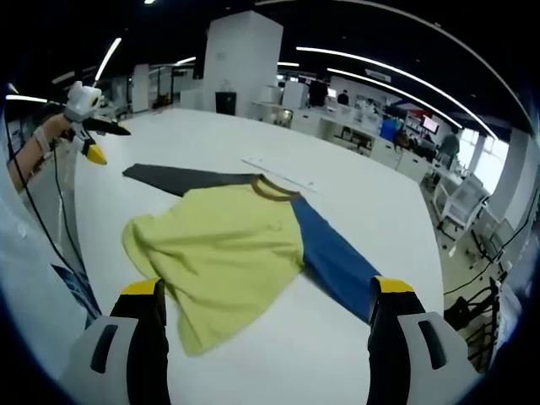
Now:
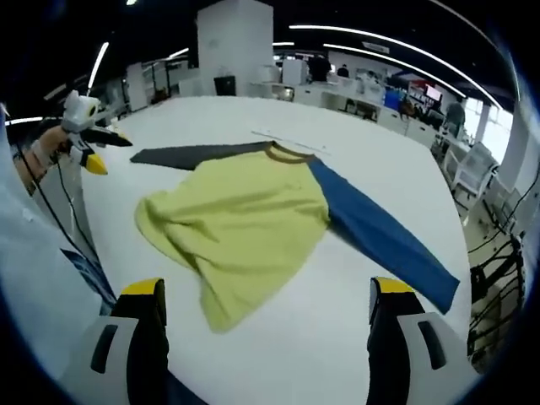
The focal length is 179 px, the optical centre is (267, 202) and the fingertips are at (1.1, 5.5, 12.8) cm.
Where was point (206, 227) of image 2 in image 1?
[186, 259]
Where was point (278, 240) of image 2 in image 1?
[251, 280]
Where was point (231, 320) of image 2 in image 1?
[203, 348]
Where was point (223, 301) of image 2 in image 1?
[197, 331]
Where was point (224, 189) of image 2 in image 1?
[208, 223]
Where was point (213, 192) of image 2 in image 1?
[196, 225]
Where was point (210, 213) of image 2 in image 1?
[192, 246]
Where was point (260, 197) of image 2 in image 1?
[240, 236]
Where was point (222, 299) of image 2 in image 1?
[196, 329]
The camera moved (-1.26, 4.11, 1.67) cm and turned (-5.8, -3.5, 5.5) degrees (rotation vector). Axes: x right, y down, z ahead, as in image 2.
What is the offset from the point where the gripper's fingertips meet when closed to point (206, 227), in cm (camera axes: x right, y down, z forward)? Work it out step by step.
Same point in image 1: (186, 259)
Lens distortion: too large to triangulate
Depth ≈ 26.2 cm
Right of the camera ≈ -9.3 cm
Down from the camera ≈ 3.8 cm
From the fingertips = (right, down, depth) - fingertips = (-9.3, 3.8, 26.2) - (1.1, 5.5, 12.8) = (-10.4, -1.7, 13.4) cm
Is that point where the fingertips would close? no
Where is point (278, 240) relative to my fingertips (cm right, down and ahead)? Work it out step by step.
Same point in image 1: (251, 280)
Lens distortion: too large to triangulate
Depth ≈ 25.8 cm
Right of the camera = (x - centre x) * depth / focal length = (278 - 267) * 25.8 / 179 = 1.6 cm
Down from the camera = (y - centre y) * depth / focal length = (240 - 202) * 25.8 / 179 = 5.5 cm
From the fingertips = (right, down, depth) - fingertips = (1.6, 5.5, 25.8) - (1.1, 5.5, 12.8) = (0.5, 0.0, 13.0) cm
Is that point where the fingertips would close? no
